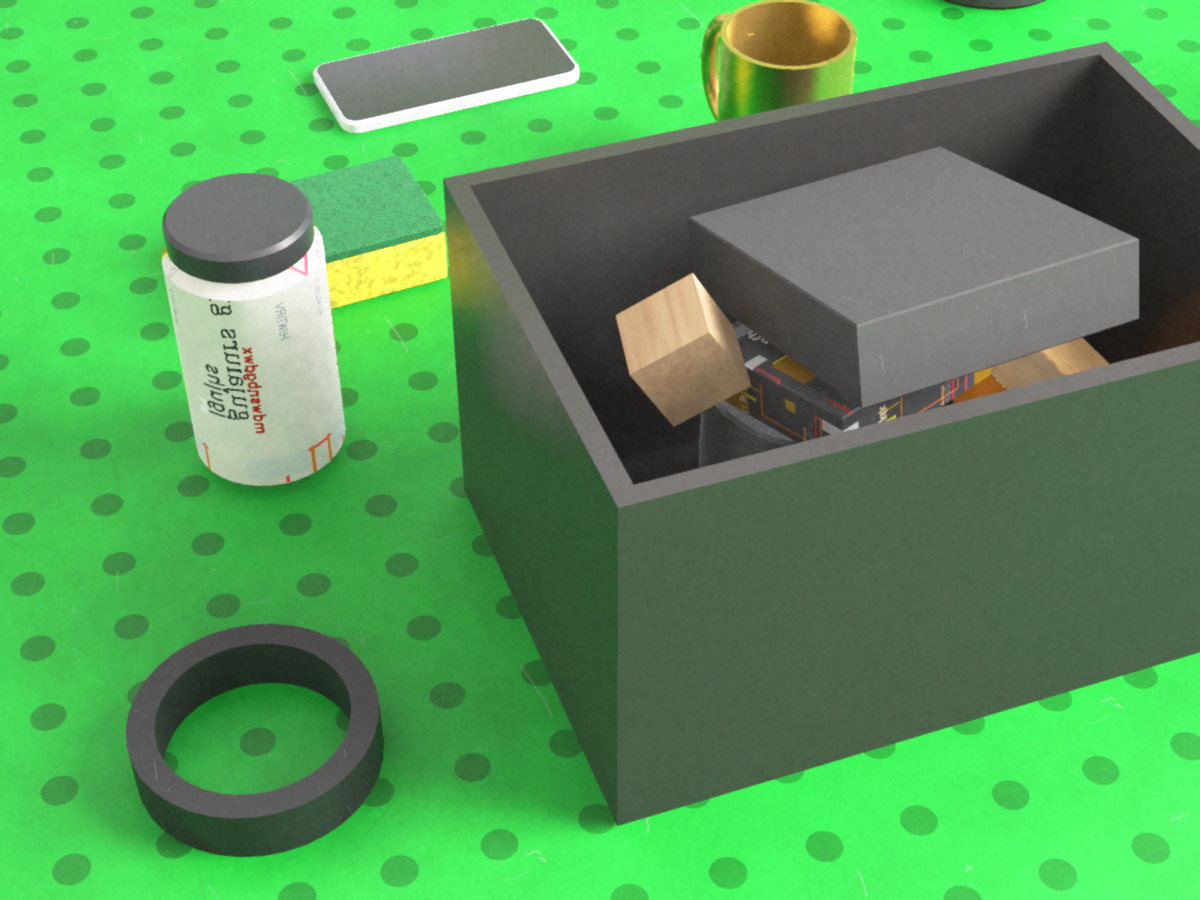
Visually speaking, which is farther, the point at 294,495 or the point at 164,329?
the point at 164,329

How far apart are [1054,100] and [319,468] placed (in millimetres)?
364

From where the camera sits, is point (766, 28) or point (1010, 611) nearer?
point (1010, 611)

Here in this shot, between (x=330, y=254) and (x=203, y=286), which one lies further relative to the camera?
(x=330, y=254)

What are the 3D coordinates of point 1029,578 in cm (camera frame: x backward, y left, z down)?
(-75.4, -16.3, 4.9)

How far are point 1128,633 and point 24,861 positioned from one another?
441mm

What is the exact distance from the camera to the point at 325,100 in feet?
3.742

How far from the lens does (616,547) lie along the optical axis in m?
0.664

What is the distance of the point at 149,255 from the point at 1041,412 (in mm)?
524

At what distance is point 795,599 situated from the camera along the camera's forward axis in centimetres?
71.3

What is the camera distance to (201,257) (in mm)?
817

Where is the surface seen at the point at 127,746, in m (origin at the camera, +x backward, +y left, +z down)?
(-0.764, 0.181, 0.114)

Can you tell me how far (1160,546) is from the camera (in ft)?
2.526

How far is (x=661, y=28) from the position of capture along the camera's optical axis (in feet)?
3.941

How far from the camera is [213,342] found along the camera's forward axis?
2.767ft

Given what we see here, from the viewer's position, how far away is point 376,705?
0.778 m

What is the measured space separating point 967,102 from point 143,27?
57.1 centimetres
